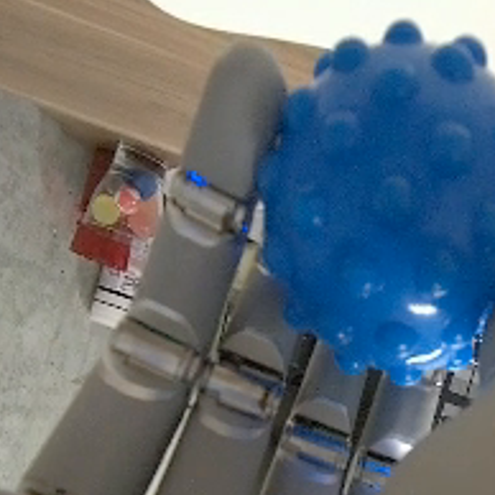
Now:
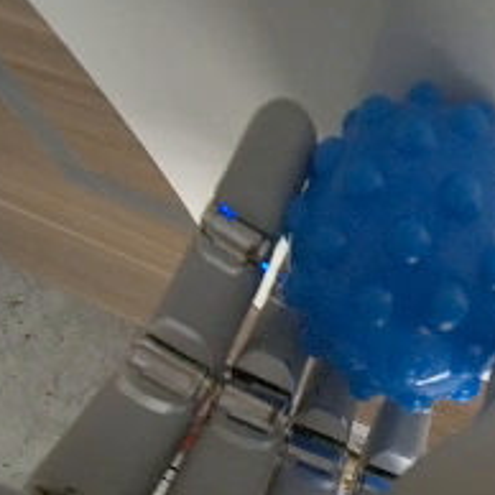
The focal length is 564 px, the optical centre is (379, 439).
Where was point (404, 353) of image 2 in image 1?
moved
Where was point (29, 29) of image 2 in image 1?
out of view
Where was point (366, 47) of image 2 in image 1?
out of view
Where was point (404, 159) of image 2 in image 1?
moved
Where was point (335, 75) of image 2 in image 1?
out of view
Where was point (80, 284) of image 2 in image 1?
out of view
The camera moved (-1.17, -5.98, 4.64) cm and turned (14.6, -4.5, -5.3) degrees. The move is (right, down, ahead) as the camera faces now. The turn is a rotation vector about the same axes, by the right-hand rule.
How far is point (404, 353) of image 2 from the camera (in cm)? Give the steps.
Match in image 1: it moved, so can't triangulate
Estimated depth ≈ 10.2 cm
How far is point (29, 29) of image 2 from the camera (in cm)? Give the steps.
Match in image 1: out of view, so can't triangulate
Estimated depth ≈ 17.7 cm
